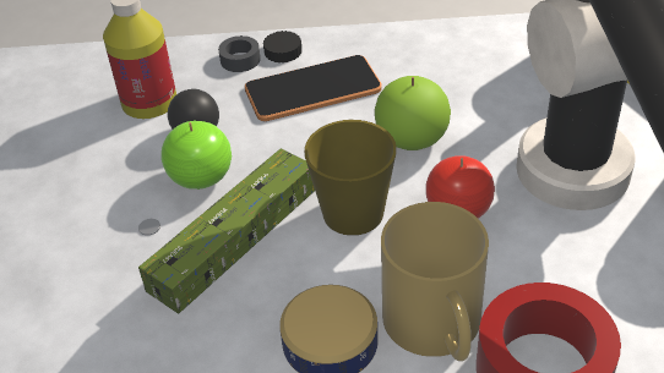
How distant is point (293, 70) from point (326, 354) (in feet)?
1.422

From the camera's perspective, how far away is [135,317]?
85.4 centimetres

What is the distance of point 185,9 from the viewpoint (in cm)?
279.2

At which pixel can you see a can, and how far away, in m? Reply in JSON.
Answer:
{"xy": [328, 333], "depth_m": 0.786}

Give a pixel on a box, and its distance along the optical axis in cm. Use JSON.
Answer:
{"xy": [227, 231], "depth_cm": 87.4}

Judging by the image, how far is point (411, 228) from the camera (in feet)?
2.661

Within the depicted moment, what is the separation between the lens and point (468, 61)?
1.108 metres

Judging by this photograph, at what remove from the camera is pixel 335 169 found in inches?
36.66

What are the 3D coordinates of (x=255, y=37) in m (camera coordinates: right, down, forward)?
(-0.097, -0.189, 1.166)

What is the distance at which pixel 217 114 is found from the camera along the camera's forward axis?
1.009m

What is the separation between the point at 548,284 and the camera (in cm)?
79.5

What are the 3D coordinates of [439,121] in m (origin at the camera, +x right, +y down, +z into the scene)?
(0.112, -0.068, 0.956)

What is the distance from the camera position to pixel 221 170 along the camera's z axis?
3.097 feet
